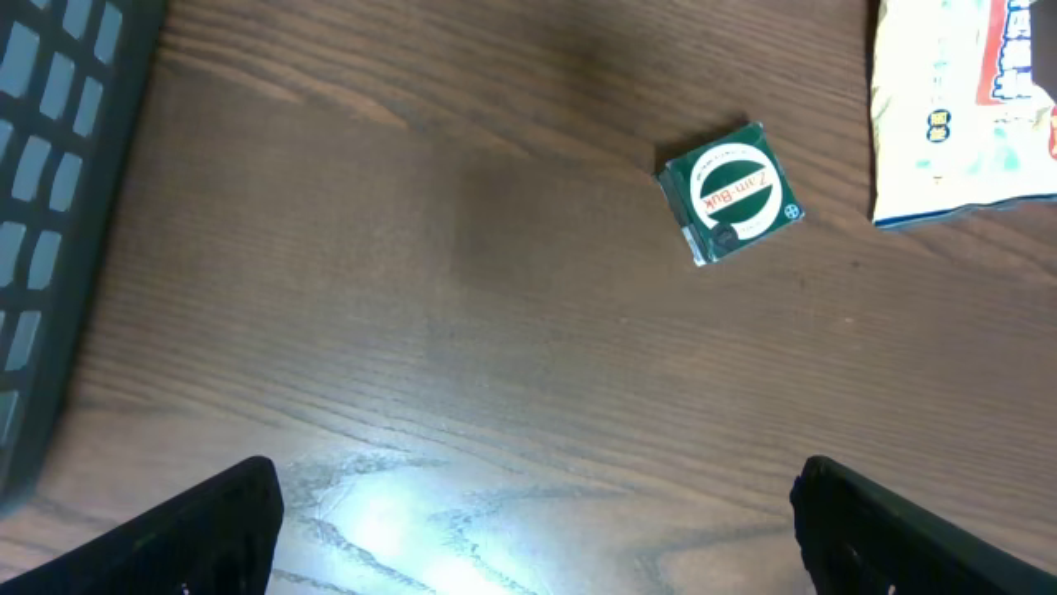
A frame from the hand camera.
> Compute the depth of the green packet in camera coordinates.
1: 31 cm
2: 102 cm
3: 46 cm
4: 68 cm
1
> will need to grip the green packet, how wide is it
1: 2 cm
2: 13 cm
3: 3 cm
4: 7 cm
4
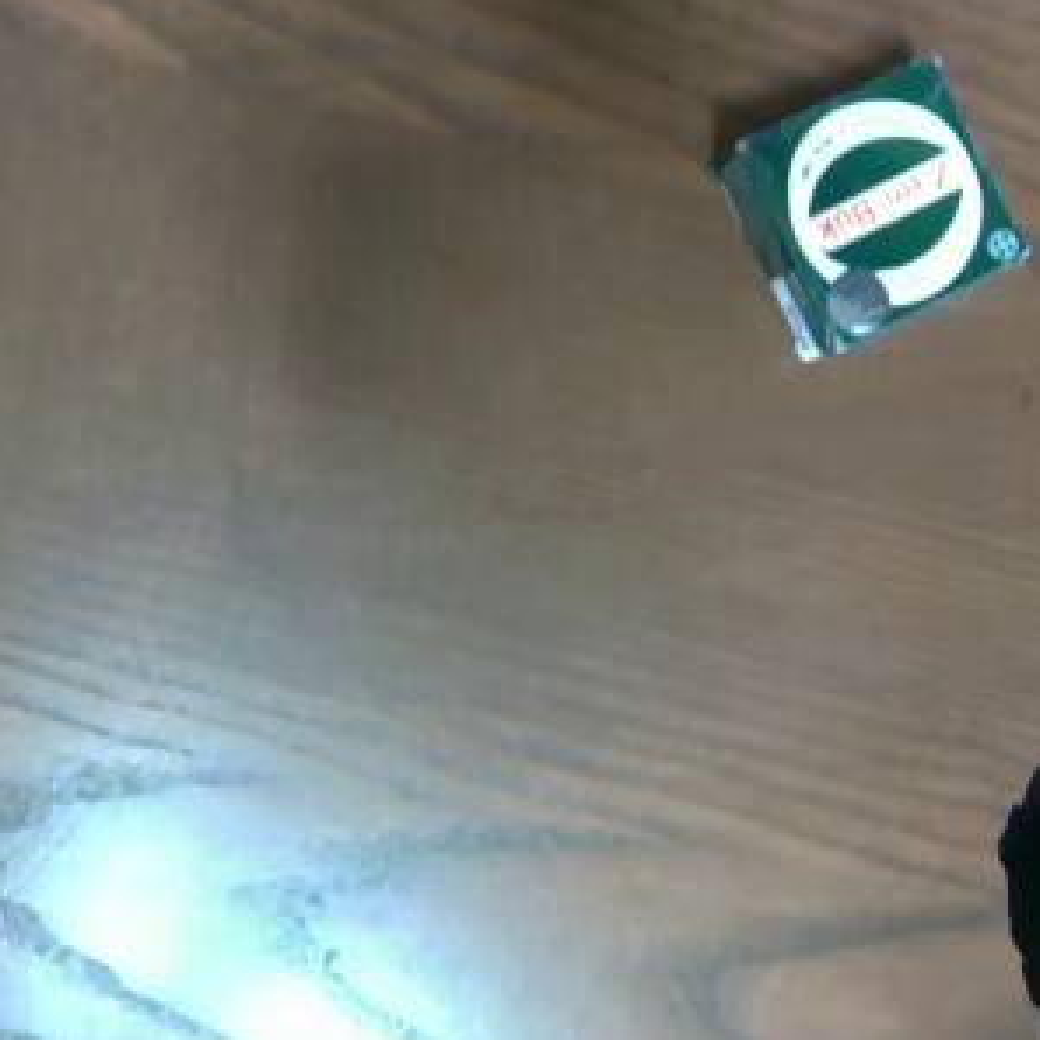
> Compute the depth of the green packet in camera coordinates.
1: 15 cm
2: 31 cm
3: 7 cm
2
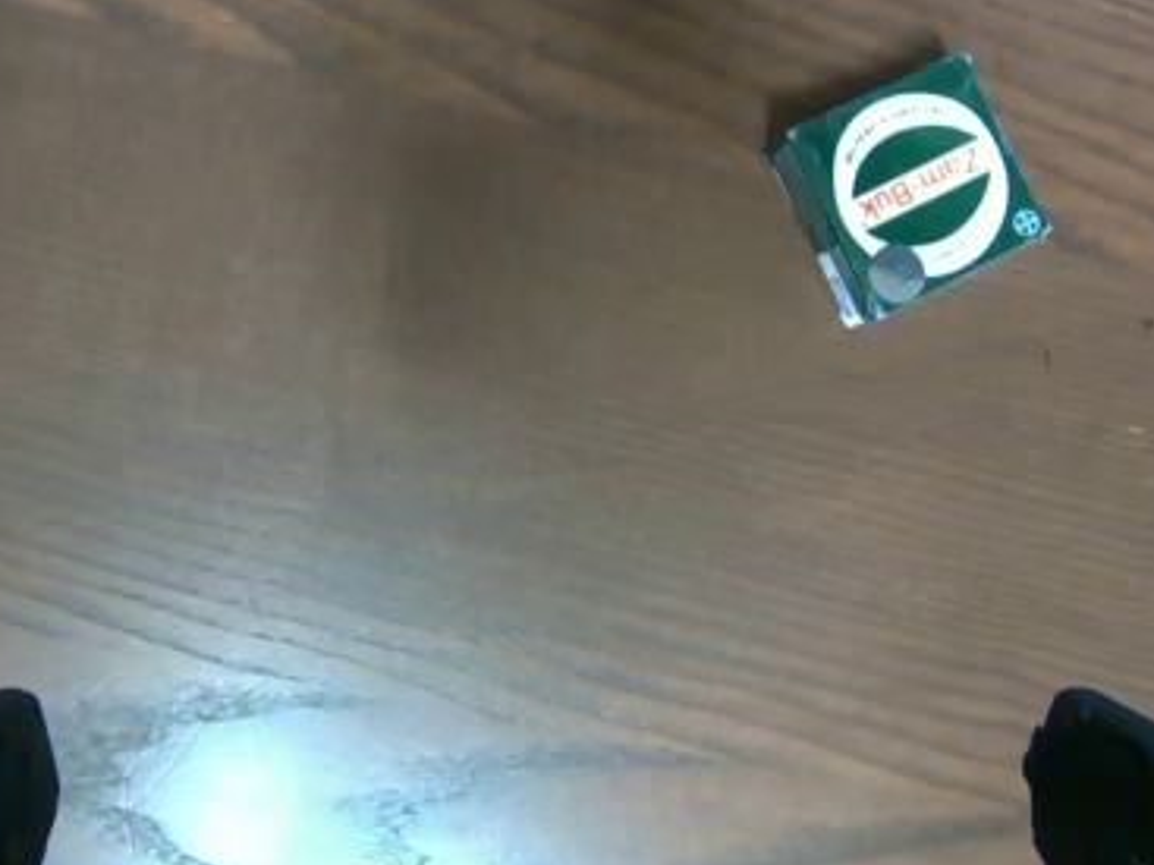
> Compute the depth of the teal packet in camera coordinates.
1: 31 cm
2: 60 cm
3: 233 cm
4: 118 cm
1
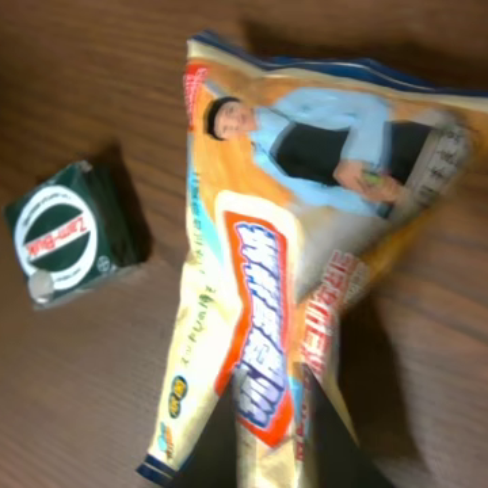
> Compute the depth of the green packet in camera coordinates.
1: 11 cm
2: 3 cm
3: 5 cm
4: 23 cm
4
